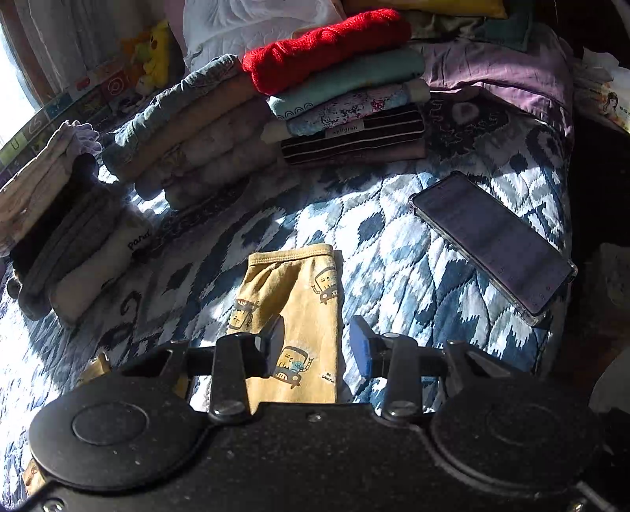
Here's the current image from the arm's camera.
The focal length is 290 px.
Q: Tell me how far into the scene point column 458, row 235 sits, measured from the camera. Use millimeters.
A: ~233 millimeters
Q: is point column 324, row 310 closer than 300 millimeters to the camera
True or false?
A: True
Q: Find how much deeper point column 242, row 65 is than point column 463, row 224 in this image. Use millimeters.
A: ~69 millimeters
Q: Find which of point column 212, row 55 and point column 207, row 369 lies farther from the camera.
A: Point column 212, row 55
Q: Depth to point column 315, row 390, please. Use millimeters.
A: ~188 millimeters
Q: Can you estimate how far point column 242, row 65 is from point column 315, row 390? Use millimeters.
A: ~363 millimeters
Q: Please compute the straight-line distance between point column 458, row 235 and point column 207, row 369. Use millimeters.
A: ~220 millimeters
